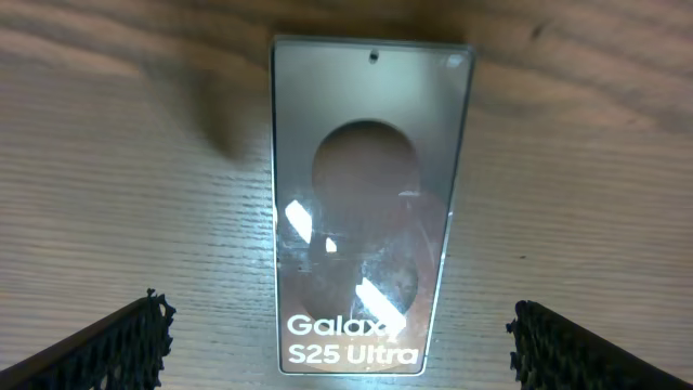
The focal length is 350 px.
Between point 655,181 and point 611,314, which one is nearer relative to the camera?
point 655,181

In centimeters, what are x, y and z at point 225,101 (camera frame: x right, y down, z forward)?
(-4.9, -3.8, 14.1)

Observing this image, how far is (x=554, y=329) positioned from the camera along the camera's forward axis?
7.9cm

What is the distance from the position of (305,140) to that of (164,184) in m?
0.066

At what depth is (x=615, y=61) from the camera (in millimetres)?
145

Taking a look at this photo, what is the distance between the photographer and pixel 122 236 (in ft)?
0.518

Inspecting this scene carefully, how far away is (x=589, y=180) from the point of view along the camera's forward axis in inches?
6.44

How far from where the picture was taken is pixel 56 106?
137 mm

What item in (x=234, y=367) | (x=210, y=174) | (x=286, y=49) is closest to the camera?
(x=286, y=49)

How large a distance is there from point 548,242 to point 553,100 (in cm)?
7.0

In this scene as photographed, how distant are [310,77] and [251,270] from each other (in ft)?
0.307

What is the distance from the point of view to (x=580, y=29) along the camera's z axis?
0.140m

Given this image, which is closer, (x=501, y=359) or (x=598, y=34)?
(x=598, y=34)

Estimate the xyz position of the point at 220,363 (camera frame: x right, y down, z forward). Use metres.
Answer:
(-0.069, 0.090, 0.187)

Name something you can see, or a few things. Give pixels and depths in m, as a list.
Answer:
- phone (368, 163): 0.145 m

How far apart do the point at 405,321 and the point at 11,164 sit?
7.29 inches

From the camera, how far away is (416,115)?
138 millimetres

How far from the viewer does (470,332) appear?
0.627 feet
